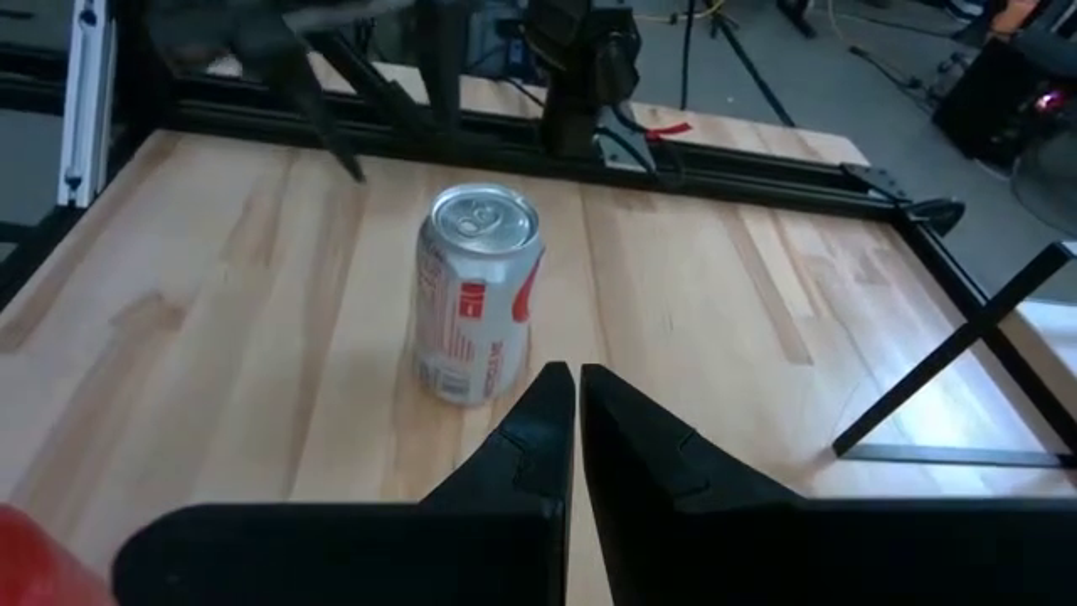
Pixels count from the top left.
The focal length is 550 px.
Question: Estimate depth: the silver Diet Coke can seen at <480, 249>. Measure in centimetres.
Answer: 25.4 centimetres, roughly.

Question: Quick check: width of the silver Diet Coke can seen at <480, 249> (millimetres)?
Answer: Roughly 58 millimetres.

